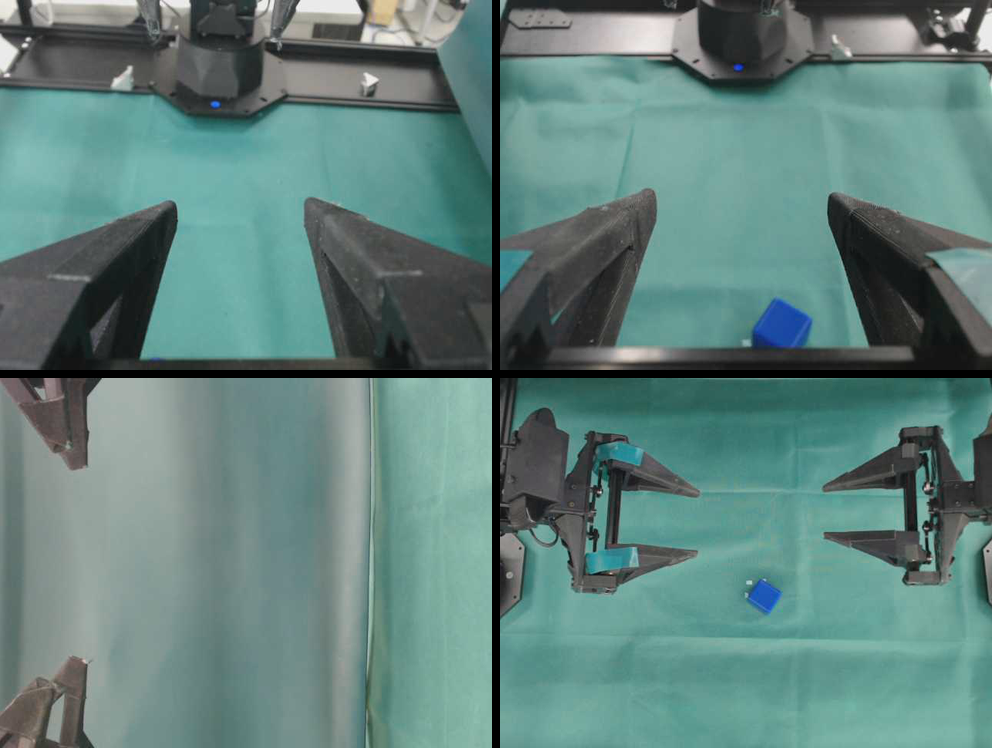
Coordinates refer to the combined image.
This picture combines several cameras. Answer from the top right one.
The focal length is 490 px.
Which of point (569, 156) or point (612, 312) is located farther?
point (569, 156)

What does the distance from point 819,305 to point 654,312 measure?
0.153 meters

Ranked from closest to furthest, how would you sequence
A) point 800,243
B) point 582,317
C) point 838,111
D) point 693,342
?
point 582,317 < point 693,342 < point 800,243 < point 838,111

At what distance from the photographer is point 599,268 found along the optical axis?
0.110m

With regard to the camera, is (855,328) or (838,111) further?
(838,111)

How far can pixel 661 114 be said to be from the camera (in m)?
0.615

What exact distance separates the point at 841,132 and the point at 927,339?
51.3 cm

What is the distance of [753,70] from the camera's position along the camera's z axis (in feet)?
2.101

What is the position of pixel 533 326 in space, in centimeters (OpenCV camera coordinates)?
(-3.6, 2.6, 8.7)

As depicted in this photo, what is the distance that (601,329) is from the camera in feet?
0.405

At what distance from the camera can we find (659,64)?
2.195ft

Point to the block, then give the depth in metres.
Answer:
(782, 324), 0.391 metres

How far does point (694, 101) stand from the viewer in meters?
0.628

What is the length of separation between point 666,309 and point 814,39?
1.511 feet

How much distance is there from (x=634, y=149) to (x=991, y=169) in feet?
1.365

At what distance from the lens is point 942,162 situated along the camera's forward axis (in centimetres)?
56.9

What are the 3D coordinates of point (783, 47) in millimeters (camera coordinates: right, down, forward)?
(64, -183, 668)

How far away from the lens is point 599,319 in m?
0.125
